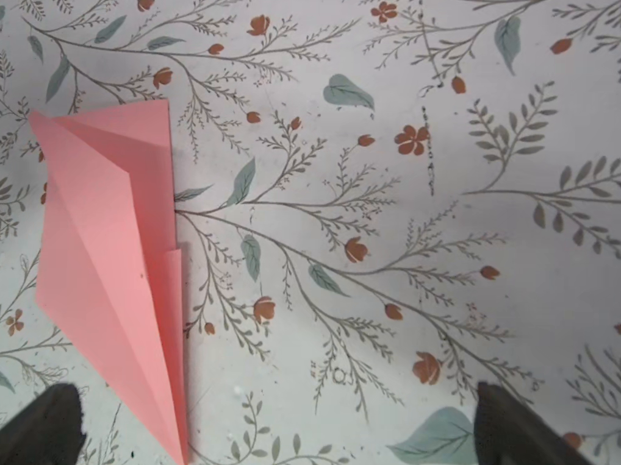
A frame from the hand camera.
Along the gripper's pointing direction, the paper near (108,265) lies ahead of the fingertips by 12 cm.
With respect to the gripper tips, the lateral displacement of the paper is 9 cm to the left.
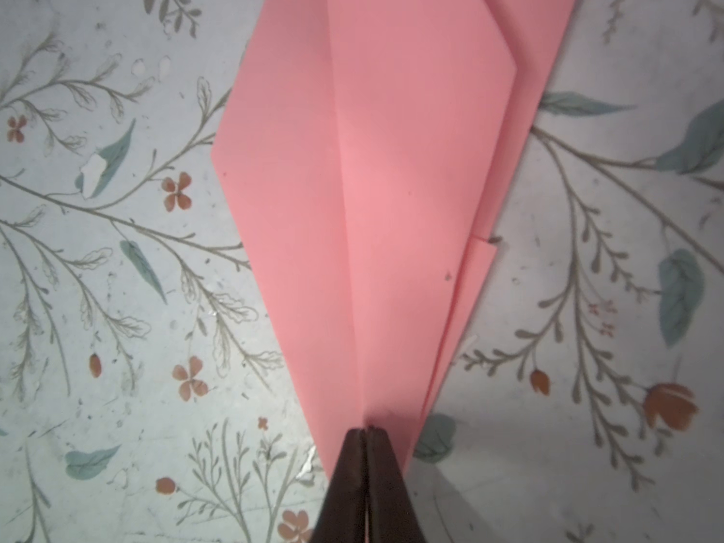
Along the gripper's pointing direction, the paper near (385,96) lies ahead of the fingertips by 5 cm.
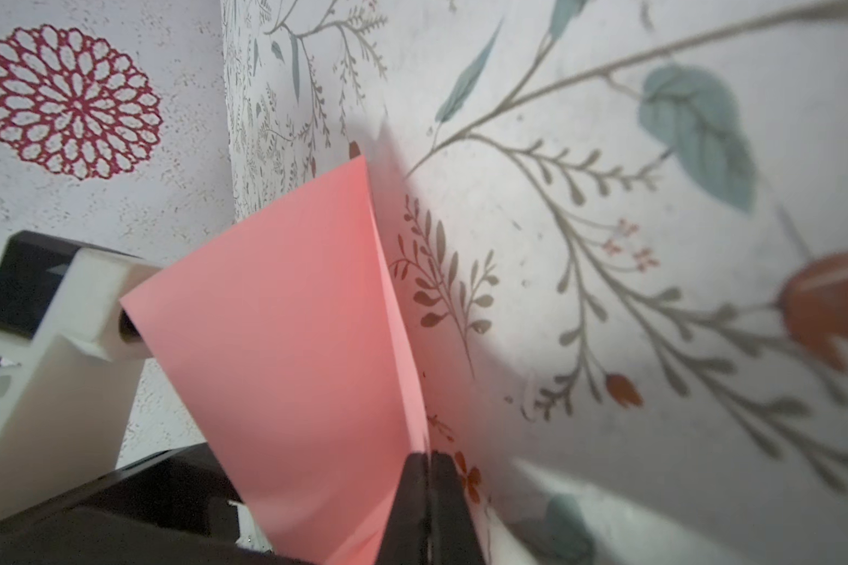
Along the gripper's pointing direction, the pink paper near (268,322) lies ahead of the fingertips by 3 cm.
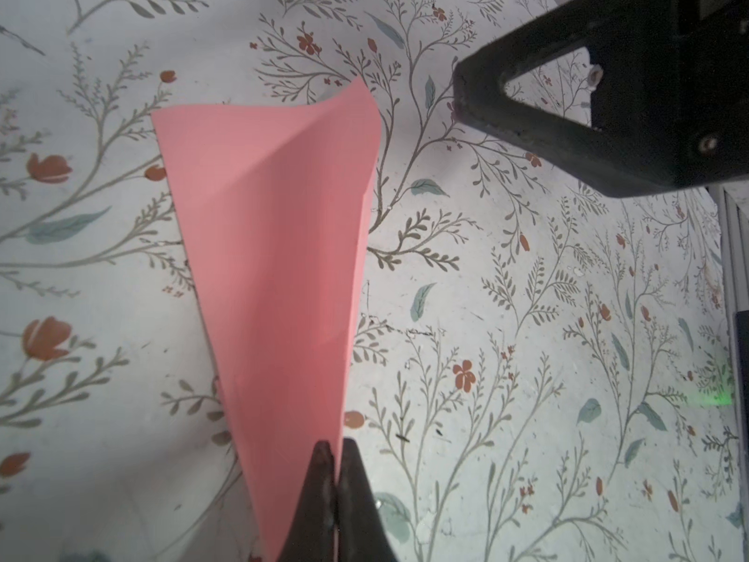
Along the gripper's pointing direction, the pink paper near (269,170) lies ahead of the fingertips by 8 cm.
